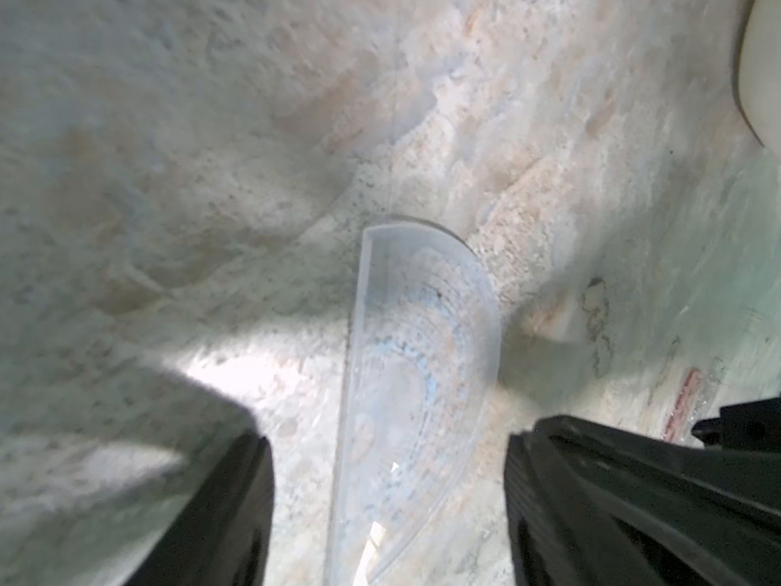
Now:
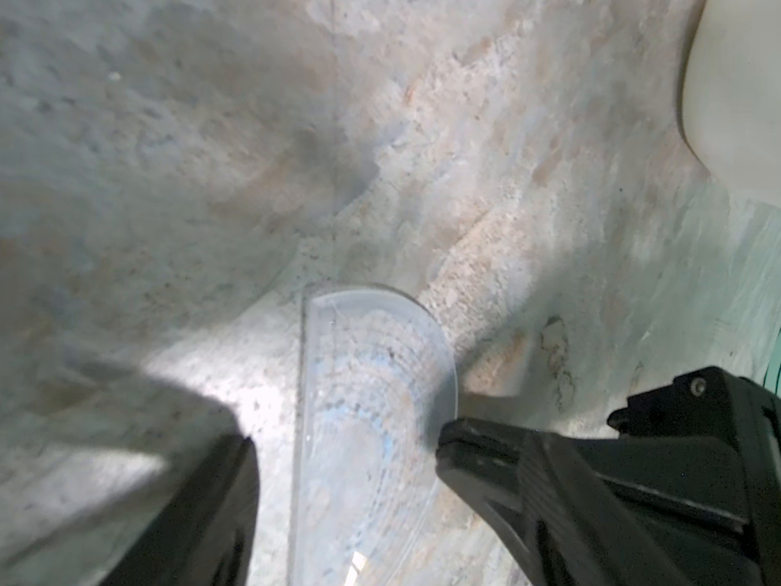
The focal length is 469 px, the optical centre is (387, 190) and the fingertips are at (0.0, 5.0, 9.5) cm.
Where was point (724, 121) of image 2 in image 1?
out of view
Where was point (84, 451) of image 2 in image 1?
[149, 354]
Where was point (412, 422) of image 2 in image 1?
[455, 368]
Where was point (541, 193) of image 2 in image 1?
[592, 146]
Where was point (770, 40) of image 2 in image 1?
out of view
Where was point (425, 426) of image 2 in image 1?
[467, 374]
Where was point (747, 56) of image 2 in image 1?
out of view
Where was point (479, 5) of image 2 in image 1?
out of view
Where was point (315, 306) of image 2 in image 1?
[369, 237]
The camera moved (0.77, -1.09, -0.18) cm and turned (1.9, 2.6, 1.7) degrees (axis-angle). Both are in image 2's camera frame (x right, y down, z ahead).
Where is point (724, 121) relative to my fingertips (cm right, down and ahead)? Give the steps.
Same point in image 1: out of view, so can't triangulate
Estimated depth ≈ 19.6 cm
Right of the camera ≈ 14.1 cm
Down from the camera ≈ -2.7 cm
From the fingertips = (right, down, depth) − fingertips = (14.1, -2.7, 19.6) − (0.0, 5.0, 9.5) = (14.1, -7.7, 10.1) cm
Between the fingers? no
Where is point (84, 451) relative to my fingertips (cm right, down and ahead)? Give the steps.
Same point in image 1: (149, 354)
Lens distortion: small, but non-square pixels can throw off triangulation
Estimated depth ≈ 7.8 cm
Right of the camera ≈ -5.1 cm
Down from the camera ≈ 4.1 cm
From the fingertips = (right, down, depth) − fingertips = (-5.1, 4.1, 7.8) − (0.0, 5.0, 9.5) = (-5.1, -0.9, -1.7) cm
Between the fingers? no
